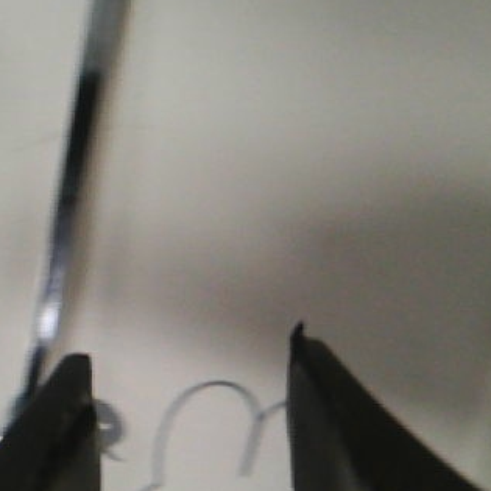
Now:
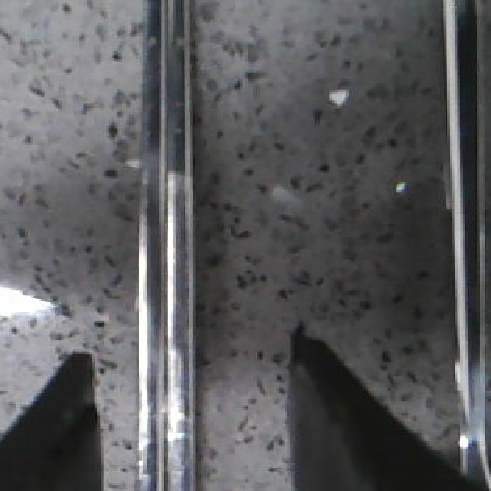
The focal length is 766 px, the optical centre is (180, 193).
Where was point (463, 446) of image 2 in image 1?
out of view
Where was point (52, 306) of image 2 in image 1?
out of view
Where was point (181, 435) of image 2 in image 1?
out of view
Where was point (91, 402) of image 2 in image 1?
on the gripper
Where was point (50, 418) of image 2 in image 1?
on the gripper
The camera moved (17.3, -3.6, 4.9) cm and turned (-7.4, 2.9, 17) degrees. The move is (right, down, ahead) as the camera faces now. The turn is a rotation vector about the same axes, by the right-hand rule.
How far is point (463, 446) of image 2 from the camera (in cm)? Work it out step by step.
In image 1: out of view, so can't triangulate
Depth by eye ≈ 16.0 cm
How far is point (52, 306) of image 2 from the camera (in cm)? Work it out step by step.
In image 1: out of view, so can't triangulate
Depth by eye ≈ 15.6 cm
